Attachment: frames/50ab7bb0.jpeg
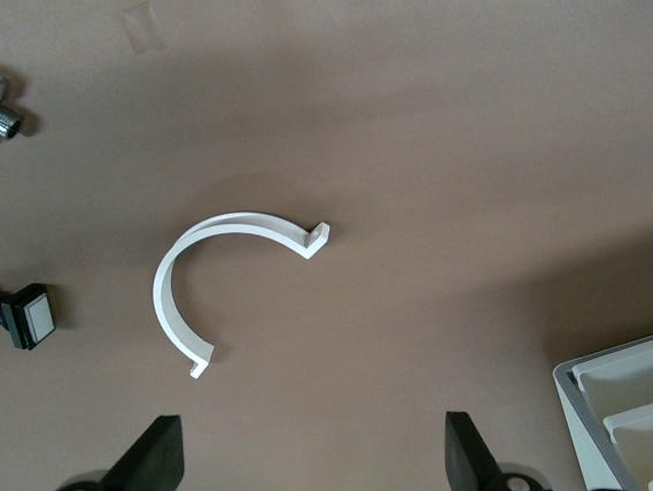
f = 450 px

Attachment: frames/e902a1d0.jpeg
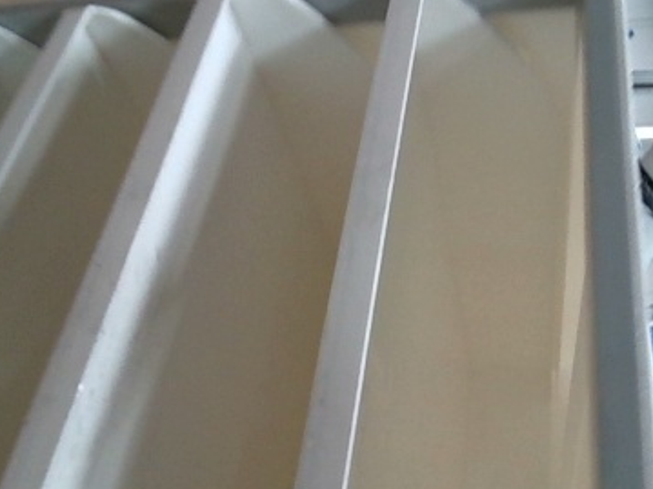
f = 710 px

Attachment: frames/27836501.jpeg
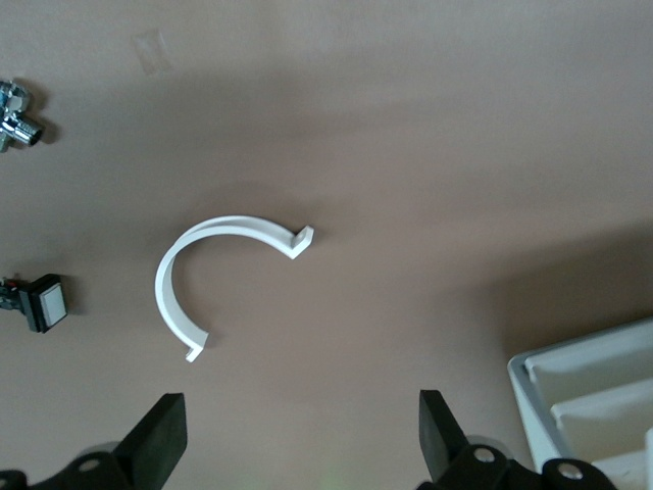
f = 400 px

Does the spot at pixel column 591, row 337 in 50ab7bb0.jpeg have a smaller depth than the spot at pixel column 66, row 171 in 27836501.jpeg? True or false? False.
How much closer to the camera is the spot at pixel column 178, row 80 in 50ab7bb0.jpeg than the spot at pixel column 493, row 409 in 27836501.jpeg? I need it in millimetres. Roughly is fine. 173 mm.
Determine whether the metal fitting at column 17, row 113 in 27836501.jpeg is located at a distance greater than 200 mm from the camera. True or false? True.
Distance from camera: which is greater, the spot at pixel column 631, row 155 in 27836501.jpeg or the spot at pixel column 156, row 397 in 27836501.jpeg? The spot at pixel column 156, row 397 in 27836501.jpeg.
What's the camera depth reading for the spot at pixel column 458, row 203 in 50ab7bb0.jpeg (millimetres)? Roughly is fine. Approx. 361 mm.
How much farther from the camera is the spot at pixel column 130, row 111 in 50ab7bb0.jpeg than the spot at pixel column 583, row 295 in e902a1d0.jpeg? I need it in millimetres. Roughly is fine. 161 mm.
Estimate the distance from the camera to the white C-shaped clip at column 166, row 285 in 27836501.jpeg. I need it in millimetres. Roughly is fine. Approx. 391 mm.
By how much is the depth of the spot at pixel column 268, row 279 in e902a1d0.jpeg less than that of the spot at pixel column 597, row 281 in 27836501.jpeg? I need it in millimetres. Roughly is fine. 163 mm.
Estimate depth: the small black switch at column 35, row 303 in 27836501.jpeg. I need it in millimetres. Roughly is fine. Approx. 373 mm.
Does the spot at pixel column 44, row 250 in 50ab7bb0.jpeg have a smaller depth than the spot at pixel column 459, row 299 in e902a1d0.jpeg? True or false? False.
